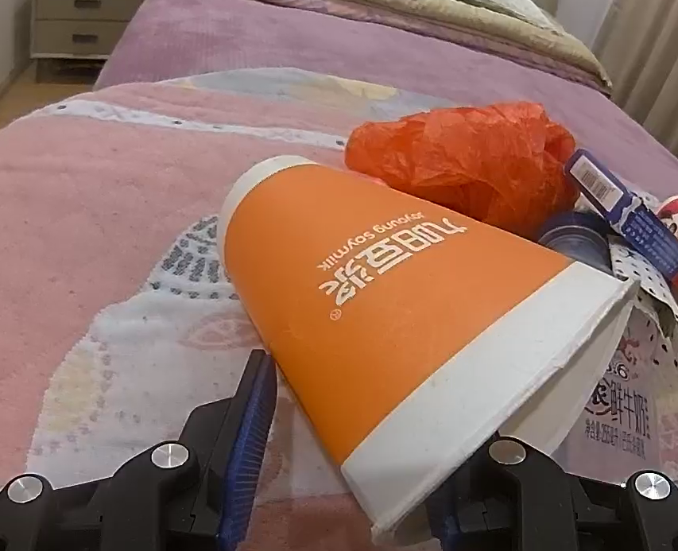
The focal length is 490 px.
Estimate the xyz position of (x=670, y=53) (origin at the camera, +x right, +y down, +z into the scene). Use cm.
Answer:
(159.2, -103.0, 176.6)

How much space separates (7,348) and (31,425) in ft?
0.099

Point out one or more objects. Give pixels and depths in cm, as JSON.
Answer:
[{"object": "orange cup", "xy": [405, 303], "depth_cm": 9.9}]

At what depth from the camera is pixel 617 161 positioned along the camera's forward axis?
1.033 meters

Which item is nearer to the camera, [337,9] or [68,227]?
[68,227]

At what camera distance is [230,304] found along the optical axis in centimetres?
17.4

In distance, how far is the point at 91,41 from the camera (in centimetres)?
155.2

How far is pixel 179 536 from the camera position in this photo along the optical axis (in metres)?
0.067

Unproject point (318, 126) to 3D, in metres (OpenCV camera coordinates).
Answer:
(-0.012, -0.089, 0.283)

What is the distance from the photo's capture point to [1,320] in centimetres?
13.9

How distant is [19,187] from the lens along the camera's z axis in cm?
17.9

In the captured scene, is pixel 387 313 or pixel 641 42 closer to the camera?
pixel 387 313

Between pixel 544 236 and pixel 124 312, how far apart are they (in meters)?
0.176

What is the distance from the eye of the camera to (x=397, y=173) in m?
0.224

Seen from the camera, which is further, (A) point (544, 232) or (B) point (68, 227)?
(A) point (544, 232)

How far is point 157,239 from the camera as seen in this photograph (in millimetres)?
184

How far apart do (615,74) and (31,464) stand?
9.150ft

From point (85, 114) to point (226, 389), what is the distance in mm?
171
